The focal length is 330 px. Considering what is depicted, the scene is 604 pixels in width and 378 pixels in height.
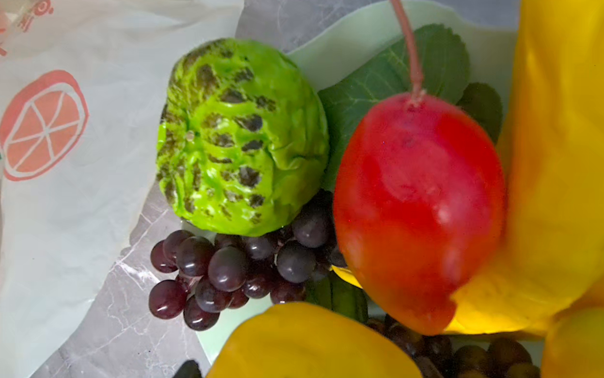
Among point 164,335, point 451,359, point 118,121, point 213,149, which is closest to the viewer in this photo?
point 213,149

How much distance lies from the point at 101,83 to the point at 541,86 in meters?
0.188

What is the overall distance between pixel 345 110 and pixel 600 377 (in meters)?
0.113

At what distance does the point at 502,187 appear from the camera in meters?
0.081

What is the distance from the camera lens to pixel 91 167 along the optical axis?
0.543 feet

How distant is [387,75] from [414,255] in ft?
0.258

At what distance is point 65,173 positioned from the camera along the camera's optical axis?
0.166 meters

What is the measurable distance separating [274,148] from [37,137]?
142mm

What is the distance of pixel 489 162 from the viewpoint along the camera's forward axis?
7.8 cm

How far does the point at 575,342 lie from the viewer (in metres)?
0.096

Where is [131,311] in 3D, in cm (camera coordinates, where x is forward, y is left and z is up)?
(29.3, 14.9, -10.1)

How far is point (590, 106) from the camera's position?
0.061 m

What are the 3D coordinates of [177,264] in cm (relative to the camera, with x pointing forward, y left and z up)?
(16.2, 6.1, -3.5)

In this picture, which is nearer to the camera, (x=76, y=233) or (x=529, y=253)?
(x=529, y=253)

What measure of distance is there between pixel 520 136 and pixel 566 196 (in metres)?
0.016

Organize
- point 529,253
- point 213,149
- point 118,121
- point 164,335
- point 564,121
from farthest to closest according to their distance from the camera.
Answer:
1. point 164,335
2. point 118,121
3. point 213,149
4. point 529,253
5. point 564,121

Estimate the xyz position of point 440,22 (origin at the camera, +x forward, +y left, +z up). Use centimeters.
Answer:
(12.9, -5.5, 6.2)

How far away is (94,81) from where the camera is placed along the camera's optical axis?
17.3 centimetres

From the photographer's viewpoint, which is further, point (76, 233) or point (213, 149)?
point (76, 233)

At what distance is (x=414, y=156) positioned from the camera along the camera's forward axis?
0.078 meters

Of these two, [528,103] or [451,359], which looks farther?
[451,359]

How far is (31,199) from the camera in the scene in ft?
0.540

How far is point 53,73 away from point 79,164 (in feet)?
0.171
